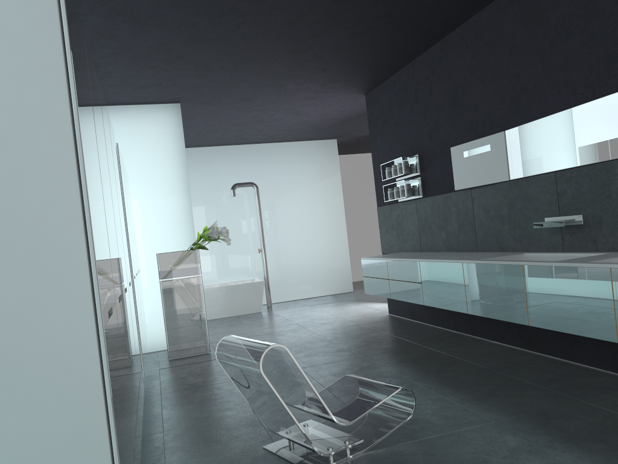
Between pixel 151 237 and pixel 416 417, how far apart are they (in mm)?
5318

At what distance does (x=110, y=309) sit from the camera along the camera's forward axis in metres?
2.34

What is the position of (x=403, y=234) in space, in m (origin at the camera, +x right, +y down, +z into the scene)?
(1.47, -0.14, 8.35)

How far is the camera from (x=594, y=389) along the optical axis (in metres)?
4.40

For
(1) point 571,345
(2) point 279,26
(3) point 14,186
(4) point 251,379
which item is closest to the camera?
(3) point 14,186

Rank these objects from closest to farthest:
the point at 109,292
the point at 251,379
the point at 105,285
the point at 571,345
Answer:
1. the point at 105,285
2. the point at 109,292
3. the point at 251,379
4. the point at 571,345

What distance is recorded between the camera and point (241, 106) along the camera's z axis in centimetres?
901

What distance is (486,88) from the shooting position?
6.02m

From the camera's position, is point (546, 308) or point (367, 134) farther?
point (367, 134)

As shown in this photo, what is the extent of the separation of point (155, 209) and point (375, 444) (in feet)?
18.4

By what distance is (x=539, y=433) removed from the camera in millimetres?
3655

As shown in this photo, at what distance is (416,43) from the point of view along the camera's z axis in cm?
680

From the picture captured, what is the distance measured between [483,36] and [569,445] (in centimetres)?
442

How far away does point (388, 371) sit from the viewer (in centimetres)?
564

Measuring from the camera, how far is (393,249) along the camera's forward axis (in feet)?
28.8

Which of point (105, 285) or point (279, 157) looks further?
point (279, 157)

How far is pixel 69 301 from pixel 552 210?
467 cm

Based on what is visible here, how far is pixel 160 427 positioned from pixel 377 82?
20.0 feet

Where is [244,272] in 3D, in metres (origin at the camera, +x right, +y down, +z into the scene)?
(-1.51, 0.67, 12.42)

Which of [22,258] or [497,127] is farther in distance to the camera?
[497,127]

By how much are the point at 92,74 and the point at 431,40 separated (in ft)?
16.8

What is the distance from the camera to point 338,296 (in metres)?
12.6

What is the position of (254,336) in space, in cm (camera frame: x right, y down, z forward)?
(-87, 148, 858)
